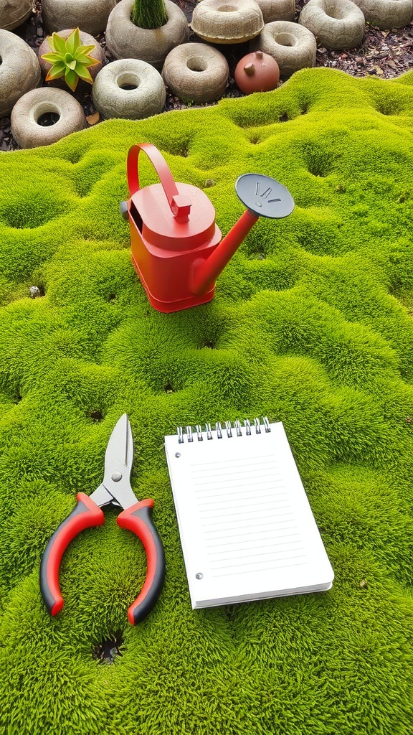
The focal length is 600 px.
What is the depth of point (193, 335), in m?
0.71
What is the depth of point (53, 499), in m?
0.59
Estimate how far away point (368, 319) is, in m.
0.75
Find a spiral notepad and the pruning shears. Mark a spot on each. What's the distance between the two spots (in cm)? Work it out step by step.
Spiral notepad: at (244, 515), depth ≈ 58.2 cm
Pruning shears: at (95, 517), depth ≈ 56.8 cm
Offset across the image ≈ 14.2 cm
Depth offset = 58.2 - 56.8 = 1.4 cm
Total distance = sqrt(offset across the image^2 + depth offset^2) = sqrt(14.2^2 + 1.4^2) = 14.3 cm
